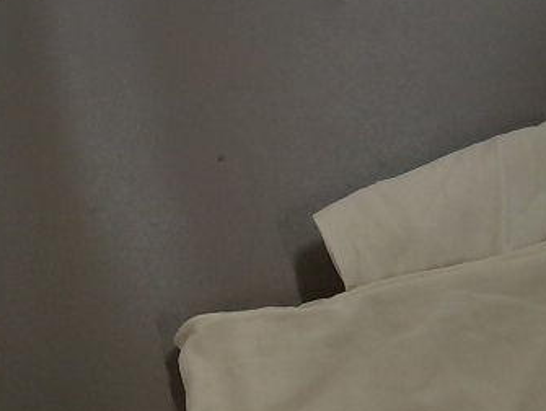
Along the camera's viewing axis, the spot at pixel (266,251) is 0.31 metres out.
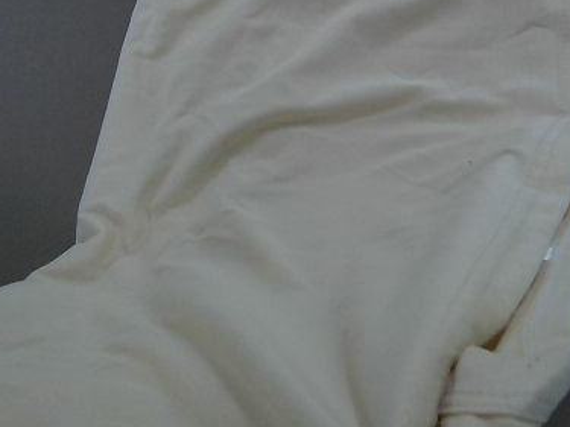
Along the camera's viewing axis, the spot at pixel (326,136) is 0.37 metres out.
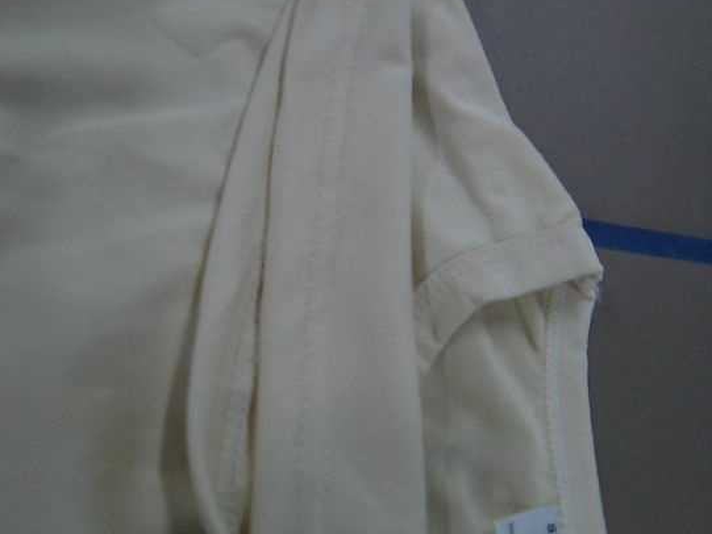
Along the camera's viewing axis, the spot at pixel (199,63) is 0.18 metres out.
